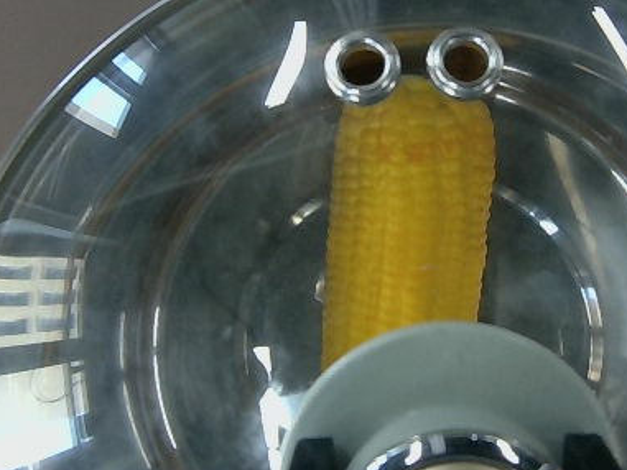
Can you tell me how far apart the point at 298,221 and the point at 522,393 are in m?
0.135

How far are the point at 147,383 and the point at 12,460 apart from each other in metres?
0.052

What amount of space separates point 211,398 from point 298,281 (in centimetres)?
5.0

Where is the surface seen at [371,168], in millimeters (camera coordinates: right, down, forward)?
(17, -20, 223)

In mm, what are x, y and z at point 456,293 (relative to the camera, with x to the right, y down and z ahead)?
(43, 18, 226)

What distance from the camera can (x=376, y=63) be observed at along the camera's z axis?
21.3 centimetres

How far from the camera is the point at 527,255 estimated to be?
0.271 metres

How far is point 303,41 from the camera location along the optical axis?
207mm

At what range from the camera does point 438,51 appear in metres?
0.204

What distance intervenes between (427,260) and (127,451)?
0.110 m

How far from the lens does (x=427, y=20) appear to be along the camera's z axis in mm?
201

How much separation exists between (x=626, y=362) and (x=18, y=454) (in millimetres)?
191

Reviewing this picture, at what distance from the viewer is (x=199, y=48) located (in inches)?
7.84

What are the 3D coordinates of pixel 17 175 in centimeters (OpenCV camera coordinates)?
(-7.1, -1.5, 19.3)

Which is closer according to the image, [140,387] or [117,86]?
[117,86]

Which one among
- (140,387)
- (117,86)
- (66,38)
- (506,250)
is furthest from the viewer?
(66,38)

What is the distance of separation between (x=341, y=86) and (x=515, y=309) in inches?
4.56

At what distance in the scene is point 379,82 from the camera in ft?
0.691

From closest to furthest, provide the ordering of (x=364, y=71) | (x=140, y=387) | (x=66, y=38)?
(x=364, y=71) < (x=140, y=387) < (x=66, y=38)

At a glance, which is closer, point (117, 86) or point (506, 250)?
point (117, 86)

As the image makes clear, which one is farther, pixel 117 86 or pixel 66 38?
pixel 66 38

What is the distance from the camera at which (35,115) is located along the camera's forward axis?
0.622ft

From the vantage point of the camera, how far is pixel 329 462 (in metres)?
0.144
